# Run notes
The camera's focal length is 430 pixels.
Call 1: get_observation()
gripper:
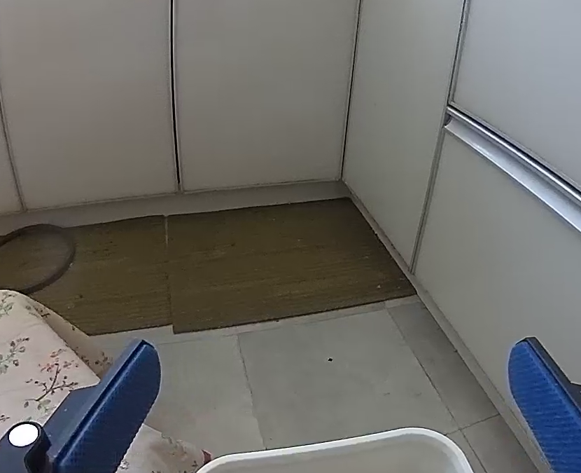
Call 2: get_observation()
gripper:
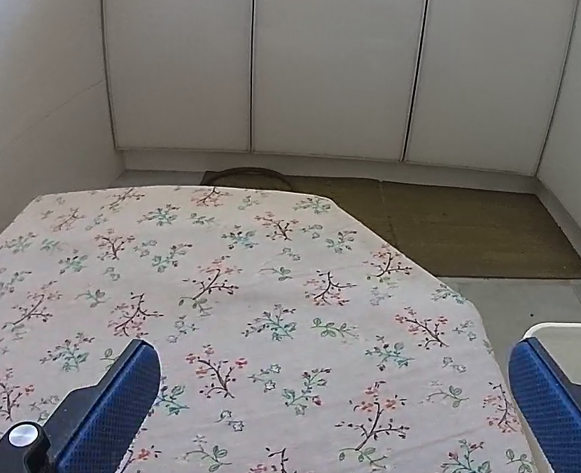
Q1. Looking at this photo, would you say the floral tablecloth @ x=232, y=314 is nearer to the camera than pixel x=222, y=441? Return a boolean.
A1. False

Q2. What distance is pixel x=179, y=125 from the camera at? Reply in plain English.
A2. The camera is 109.1 cm from pixel x=179, y=125.

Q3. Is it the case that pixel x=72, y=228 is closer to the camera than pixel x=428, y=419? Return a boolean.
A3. False

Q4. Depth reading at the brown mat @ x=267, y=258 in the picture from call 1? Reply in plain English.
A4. Around 93.7 cm.

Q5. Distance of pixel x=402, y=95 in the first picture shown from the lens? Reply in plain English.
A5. Roughly 72.5 cm.

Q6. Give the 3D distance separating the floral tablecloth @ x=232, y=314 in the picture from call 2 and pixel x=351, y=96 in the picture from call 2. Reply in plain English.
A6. Straight line: 75.8 cm.

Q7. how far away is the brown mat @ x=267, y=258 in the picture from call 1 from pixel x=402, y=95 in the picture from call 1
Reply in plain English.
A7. Close to 44.2 cm.

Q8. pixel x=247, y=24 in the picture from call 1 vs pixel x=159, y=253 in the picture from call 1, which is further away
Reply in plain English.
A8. Pixel x=159, y=253 in the picture from call 1.

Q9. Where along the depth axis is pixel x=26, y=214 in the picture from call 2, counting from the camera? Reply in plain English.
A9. That's 54.5 cm.

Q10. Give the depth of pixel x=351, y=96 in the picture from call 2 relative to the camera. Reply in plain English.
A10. Looks like 101.1 cm.

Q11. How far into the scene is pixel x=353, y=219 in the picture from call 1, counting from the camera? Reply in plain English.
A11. About 107.2 cm from the camera.

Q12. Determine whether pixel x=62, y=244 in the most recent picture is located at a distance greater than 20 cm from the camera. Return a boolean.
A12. True

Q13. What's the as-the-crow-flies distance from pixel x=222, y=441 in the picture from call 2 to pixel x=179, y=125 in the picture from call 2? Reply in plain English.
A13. Roughly 93.9 cm.

